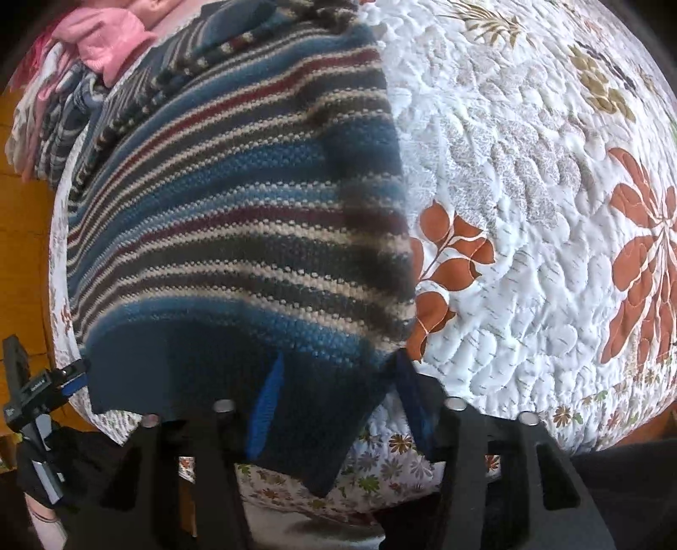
(1) how far behind pixel (x=530, y=393), depth-wise, is pixel (x=210, y=237), in mm? Tell me briefly.
Solution: About 53 millimeters.
(2) How much distance lies between pixel (x=347, y=197) and pixel (x=356, y=89), point to point, in mm? Tell me briefly.
Solution: approx 68 millimeters
(3) Estimate how far pixel (x=305, y=225) lies from pixel (x=451, y=104) in the physical scene. Measure in mm. Tell me briefly.
Solution: Just about 119 millimeters.
(4) Can you tell how far pixel (x=356, y=89) is from the camera, in mm? Tell me briefly.
Solution: Roughly 115 millimeters.
(5) Taking depth into account, what's the distance between pixel (x=530, y=393) and pixel (x=210, y=237), in mm? Tell me briefly.
Solution: Around 212 millimeters, point to point.
